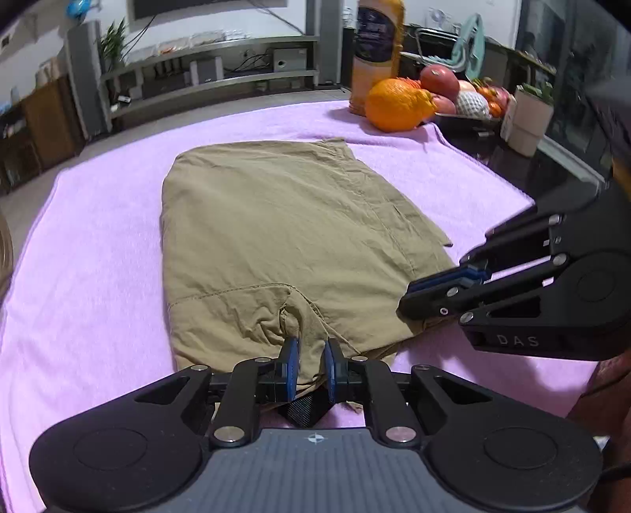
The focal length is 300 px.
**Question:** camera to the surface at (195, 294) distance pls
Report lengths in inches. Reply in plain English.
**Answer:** Looking through the camera, the surface at (195, 294) is about 6.6 in away.

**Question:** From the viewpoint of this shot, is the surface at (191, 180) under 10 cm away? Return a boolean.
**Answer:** false

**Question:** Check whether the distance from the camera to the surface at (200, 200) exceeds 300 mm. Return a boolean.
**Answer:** false

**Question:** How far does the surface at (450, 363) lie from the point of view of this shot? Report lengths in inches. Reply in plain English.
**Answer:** The distance from the camera to the surface at (450, 363) is 7.2 in.

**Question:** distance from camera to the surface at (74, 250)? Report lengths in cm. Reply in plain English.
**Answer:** The estimated depth of the surface at (74, 250) from the camera is 24.8 cm.

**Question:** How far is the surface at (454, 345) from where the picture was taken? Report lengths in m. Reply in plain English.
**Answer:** Looking through the camera, the surface at (454, 345) is about 0.193 m away.

